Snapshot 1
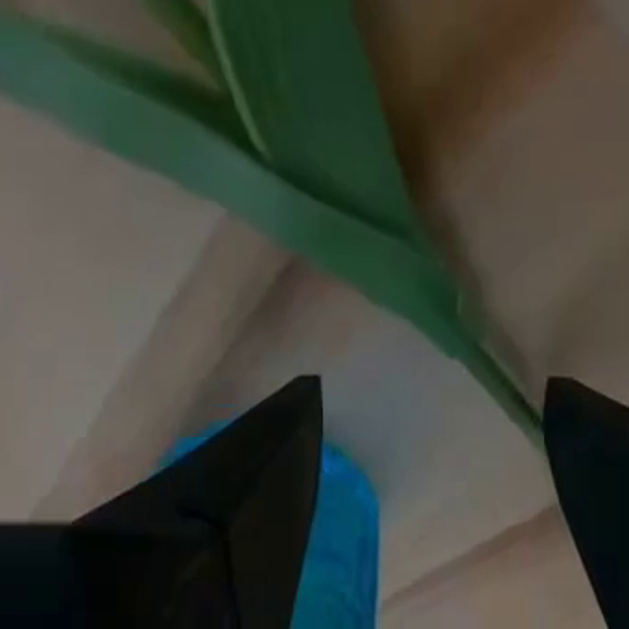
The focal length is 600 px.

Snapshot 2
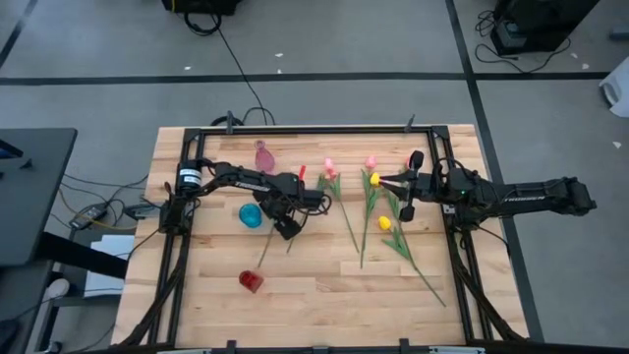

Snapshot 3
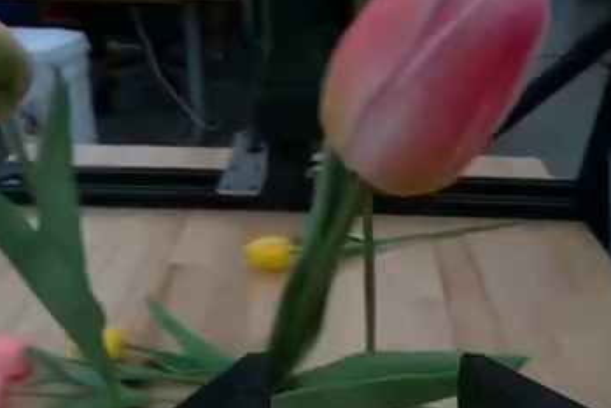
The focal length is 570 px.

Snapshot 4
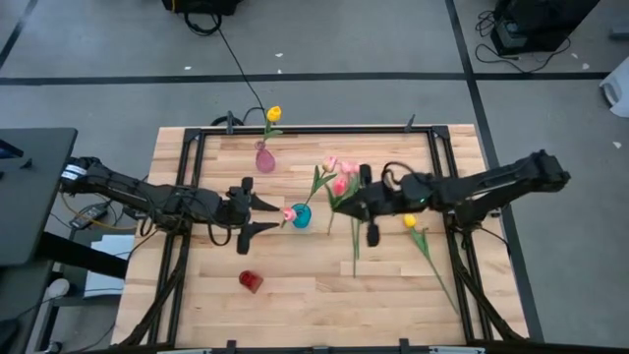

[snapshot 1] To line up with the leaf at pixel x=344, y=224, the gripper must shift left.
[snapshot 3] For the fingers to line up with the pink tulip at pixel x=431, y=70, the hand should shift 8 millimeters to the right.
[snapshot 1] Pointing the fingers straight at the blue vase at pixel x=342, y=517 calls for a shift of 20 millimeters to the left and 32 millimeters down.
